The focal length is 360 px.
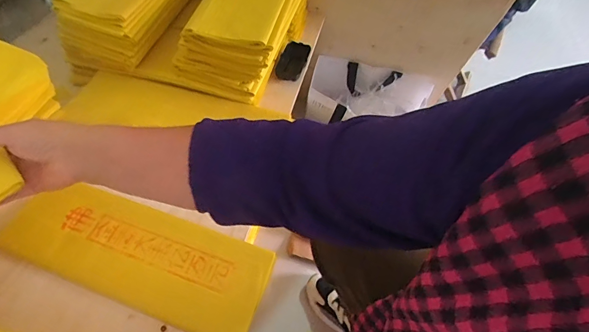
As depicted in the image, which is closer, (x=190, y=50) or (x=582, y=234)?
(x=582, y=234)

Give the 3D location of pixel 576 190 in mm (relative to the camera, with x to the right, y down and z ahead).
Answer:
(121, 10, 173)

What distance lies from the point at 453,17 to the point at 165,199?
81.9 centimetres

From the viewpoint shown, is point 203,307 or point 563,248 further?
point 203,307

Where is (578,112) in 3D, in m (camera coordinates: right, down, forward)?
(0.126, -0.025, 0.178)

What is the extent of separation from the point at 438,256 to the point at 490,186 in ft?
0.199

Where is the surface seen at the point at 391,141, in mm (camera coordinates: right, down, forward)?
(72, -19, 285)

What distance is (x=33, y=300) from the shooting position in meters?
0.431

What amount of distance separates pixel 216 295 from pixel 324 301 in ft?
1.463

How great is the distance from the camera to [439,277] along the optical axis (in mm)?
245

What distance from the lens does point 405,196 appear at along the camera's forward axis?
0.958 ft

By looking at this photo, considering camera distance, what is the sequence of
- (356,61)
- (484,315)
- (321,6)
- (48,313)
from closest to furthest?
(484,315) < (48,313) < (321,6) < (356,61)

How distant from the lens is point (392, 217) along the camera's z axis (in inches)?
11.77

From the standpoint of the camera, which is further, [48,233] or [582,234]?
[48,233]

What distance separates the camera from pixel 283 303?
2.850ft

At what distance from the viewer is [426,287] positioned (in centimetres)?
25.5

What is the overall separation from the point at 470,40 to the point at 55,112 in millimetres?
928

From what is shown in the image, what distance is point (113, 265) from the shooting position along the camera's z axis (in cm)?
45.9

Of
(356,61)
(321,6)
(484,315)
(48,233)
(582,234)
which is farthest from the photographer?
(356,61)

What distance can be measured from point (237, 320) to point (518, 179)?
0.359 m

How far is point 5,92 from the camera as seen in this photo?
17.02 inches

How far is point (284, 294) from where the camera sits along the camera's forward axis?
2.885 ft

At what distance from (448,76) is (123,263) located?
3.177ft
